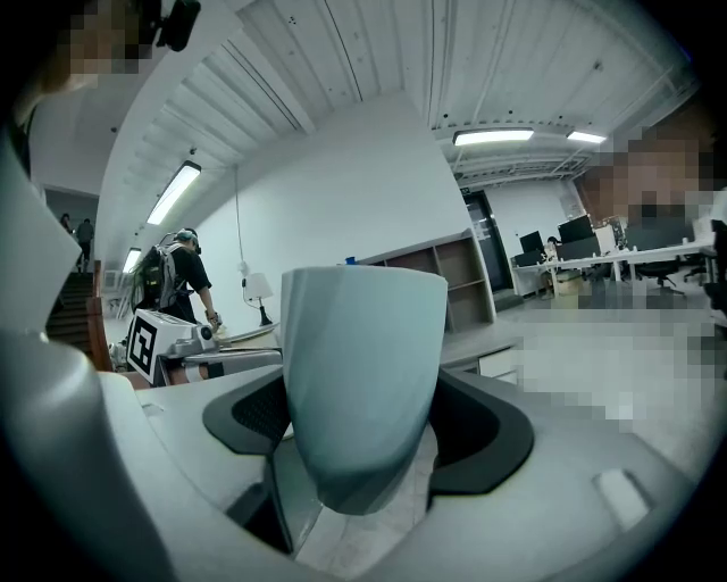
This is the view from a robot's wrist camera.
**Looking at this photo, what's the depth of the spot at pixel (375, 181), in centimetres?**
Roughly 118.2 cm

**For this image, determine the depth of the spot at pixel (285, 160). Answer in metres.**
Roughly 1.363 m

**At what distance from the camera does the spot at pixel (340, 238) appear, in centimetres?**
Roughly 125.3 cm

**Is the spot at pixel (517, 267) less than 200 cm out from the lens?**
No

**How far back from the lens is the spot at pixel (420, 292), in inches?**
Roughly 2.3 in

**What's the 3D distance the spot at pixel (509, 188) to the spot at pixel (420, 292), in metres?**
Roughly 5.090 m

